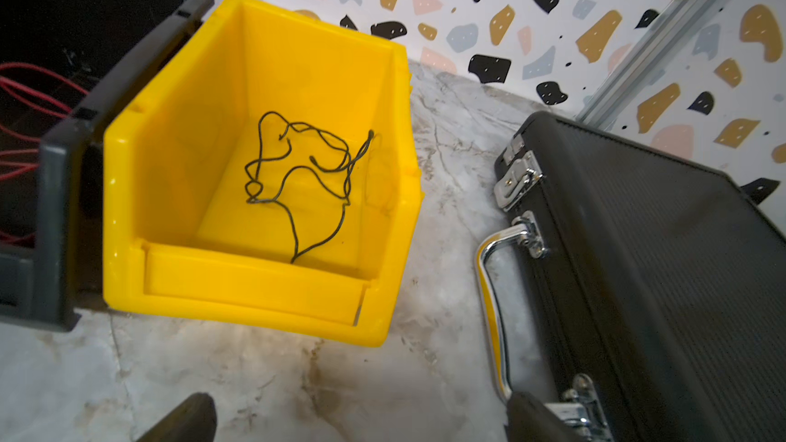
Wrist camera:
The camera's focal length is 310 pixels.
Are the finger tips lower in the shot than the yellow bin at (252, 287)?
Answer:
yes
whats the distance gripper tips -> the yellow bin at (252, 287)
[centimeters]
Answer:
about 6.5 centimeters
